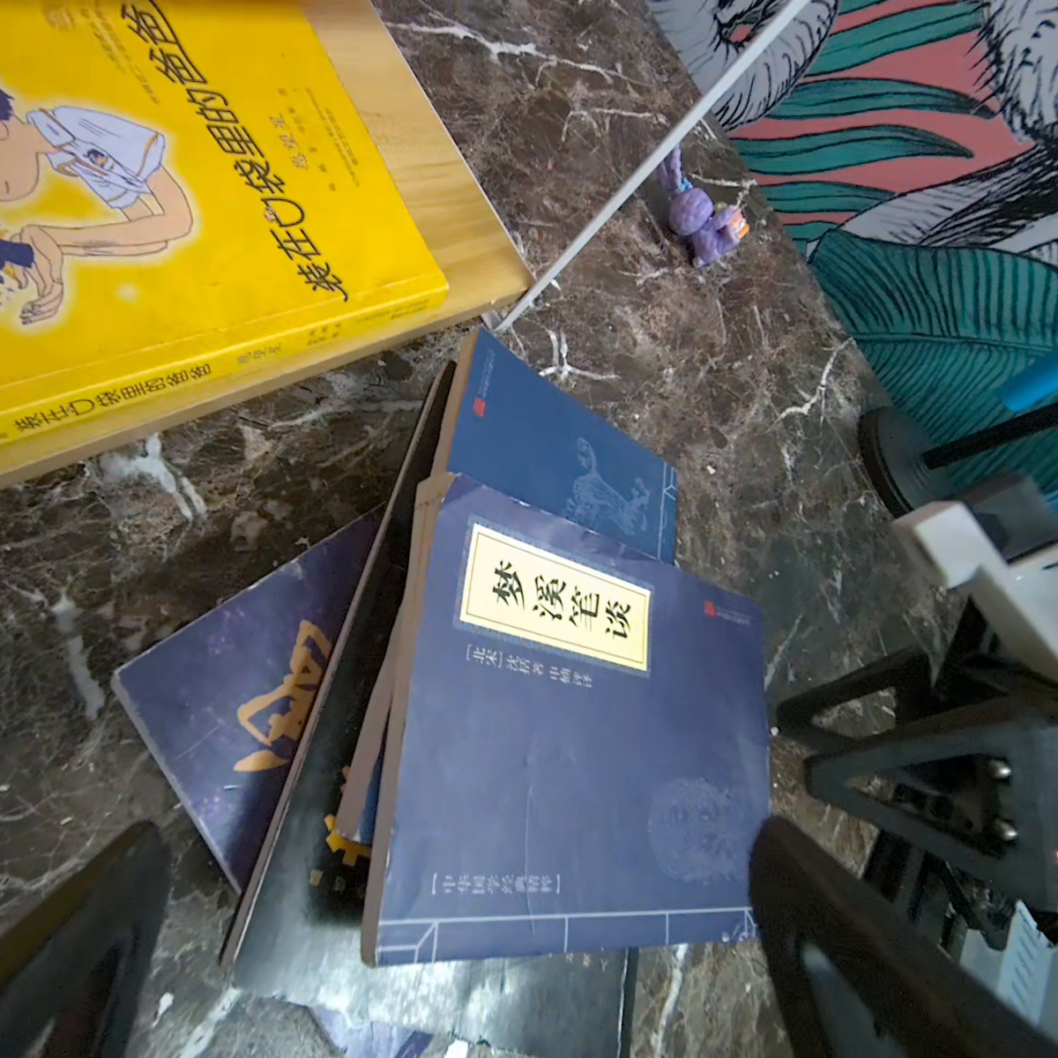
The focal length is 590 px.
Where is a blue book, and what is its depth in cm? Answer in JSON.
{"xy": [220, 689], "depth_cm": 18.4}
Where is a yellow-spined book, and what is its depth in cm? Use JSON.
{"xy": [44, 211], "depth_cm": 18.5}
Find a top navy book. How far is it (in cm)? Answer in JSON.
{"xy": [532, 443], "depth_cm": 24.9}
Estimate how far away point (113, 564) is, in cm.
21.3
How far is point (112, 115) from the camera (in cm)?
20.5
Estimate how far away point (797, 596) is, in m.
0.411
